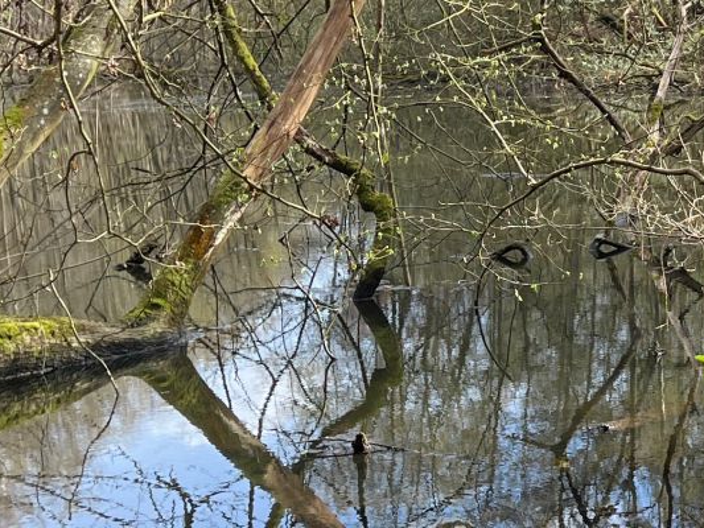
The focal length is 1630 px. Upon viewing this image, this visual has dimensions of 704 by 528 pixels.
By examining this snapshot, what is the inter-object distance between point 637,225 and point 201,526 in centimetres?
311

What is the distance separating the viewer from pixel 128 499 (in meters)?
6.07

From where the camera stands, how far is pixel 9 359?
7.83 m

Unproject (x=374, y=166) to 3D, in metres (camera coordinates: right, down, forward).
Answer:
(0.16, -0.63, 10.87)

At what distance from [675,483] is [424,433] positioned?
145cm

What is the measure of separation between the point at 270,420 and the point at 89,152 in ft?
6.87

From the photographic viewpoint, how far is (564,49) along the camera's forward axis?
11.3 metres

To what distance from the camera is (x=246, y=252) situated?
1074 cm

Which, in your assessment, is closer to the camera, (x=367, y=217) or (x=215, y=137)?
(x=215, y=137)

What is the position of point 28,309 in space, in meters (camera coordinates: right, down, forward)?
(-1.70, 0.25, 9.37)

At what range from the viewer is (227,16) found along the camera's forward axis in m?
7.52

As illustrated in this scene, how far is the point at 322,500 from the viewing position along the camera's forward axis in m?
5.85

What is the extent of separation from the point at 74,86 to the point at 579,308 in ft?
9.60

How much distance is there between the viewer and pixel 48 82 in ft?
26.2

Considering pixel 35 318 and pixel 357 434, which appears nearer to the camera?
pixel 357 434

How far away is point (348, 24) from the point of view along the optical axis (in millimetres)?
7171

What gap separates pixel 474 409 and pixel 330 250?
3673mm

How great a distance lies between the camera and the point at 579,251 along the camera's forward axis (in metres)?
10.3

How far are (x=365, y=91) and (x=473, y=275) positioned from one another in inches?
78.7

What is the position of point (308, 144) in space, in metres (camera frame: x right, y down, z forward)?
(-0.20, -0.58, 8.21)

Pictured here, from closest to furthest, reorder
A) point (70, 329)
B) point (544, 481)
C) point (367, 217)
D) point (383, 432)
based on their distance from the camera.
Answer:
point (544, 481), point (383, 432), point (70, 329), point (367, 217)

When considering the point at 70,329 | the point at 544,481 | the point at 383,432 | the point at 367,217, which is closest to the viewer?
the point at 544,481

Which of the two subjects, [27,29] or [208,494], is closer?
[208,494]
